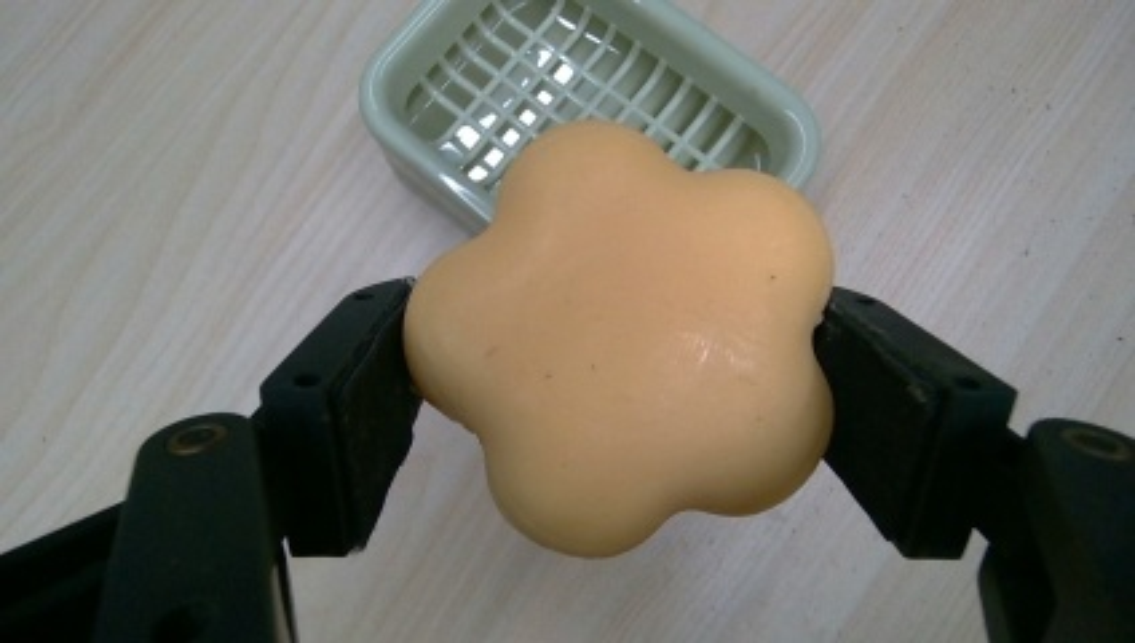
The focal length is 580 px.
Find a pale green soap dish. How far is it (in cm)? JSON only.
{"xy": [493, 68], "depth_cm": 18.5}
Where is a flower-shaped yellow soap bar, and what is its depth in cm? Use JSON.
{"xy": [611, 322], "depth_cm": 7.9}
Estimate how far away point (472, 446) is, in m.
0.183
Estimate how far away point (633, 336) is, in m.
0.078
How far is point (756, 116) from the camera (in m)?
0.174
